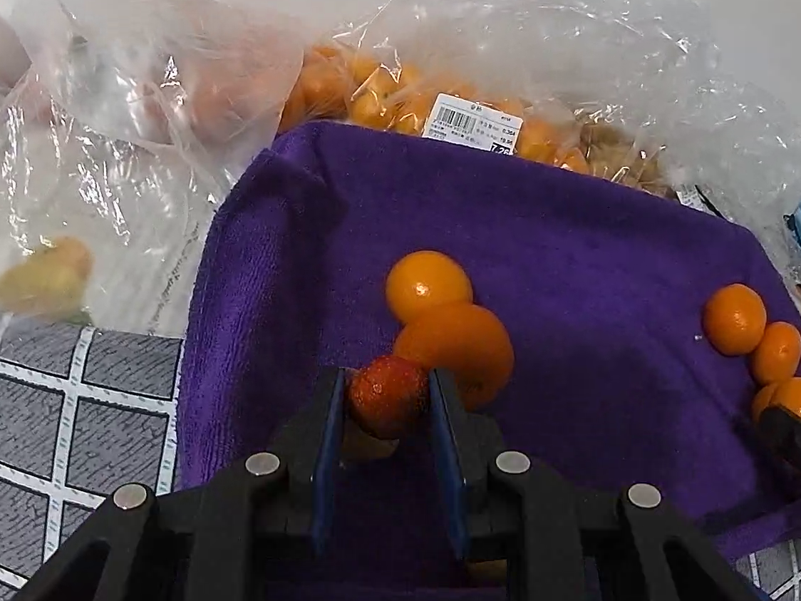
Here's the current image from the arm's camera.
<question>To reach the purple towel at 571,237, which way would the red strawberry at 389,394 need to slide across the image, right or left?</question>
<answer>right</answer>
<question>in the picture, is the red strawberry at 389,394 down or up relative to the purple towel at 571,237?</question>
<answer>down</answer>
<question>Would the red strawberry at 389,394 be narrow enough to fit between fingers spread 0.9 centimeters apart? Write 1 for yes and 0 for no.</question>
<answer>0</answer>
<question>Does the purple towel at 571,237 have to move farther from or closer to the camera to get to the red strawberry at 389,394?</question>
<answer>closer</answer>
